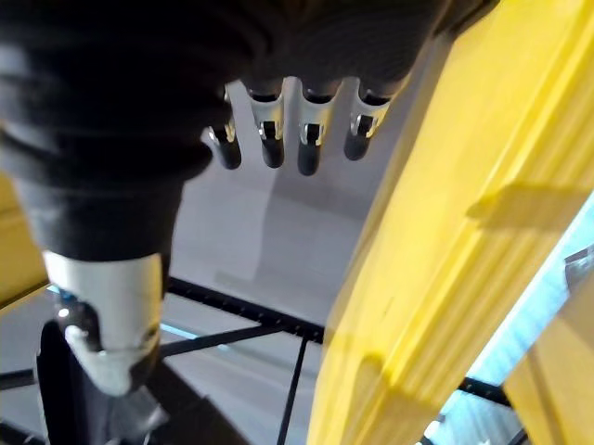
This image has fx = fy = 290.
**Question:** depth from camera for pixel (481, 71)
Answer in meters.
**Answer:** about 0.130 m

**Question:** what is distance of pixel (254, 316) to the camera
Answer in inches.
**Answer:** about 31.2 in

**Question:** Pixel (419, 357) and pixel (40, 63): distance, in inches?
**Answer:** about 5.0 in

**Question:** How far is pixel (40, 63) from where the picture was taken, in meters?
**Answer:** about 0.056 m

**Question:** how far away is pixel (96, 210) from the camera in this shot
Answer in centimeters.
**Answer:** about 6.3 cm

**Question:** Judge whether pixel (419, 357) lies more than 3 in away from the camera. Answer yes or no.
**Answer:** yes

